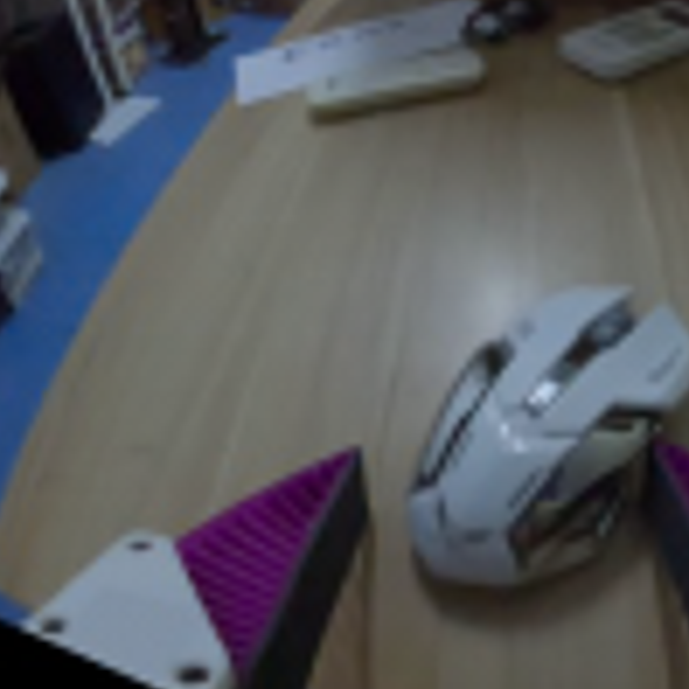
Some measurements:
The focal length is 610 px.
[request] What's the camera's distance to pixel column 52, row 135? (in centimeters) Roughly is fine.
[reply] 195 centimeters
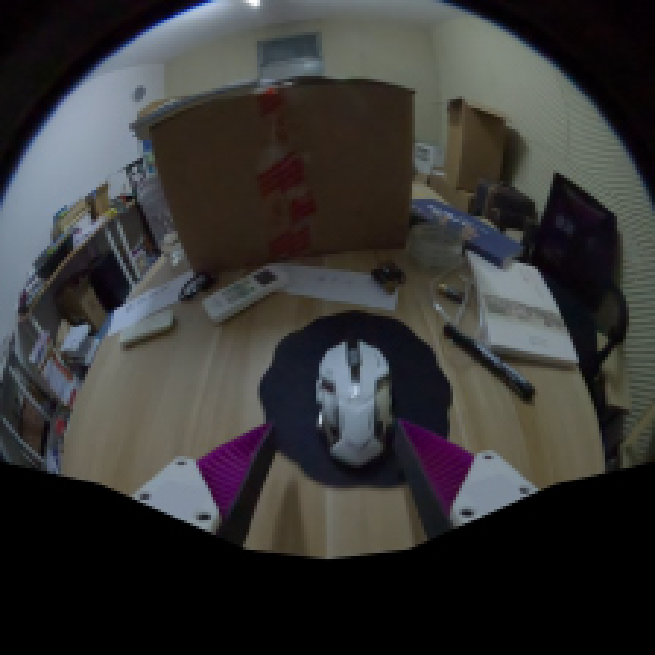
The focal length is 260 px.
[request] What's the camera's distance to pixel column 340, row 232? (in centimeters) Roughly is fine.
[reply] 42 centimeters
